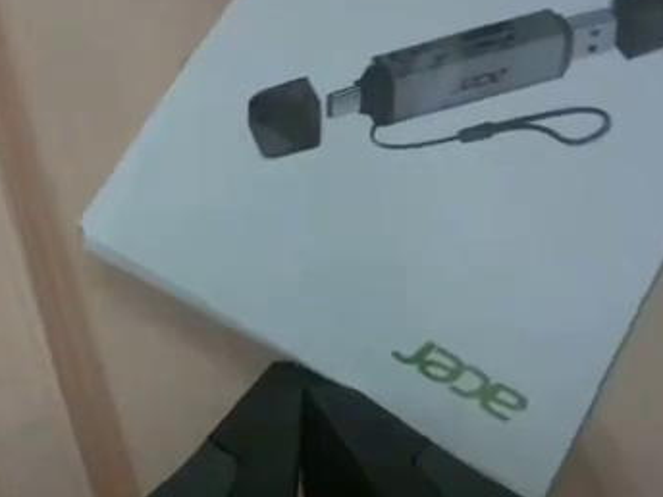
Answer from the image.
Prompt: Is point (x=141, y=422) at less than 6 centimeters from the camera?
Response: no

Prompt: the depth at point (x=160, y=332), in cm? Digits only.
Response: 10.8

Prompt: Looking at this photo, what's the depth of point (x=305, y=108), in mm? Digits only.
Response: 112

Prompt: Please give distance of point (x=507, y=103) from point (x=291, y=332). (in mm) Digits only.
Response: 56

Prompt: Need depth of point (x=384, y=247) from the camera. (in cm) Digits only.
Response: 10.7

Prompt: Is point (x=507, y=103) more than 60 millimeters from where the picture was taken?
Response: yes

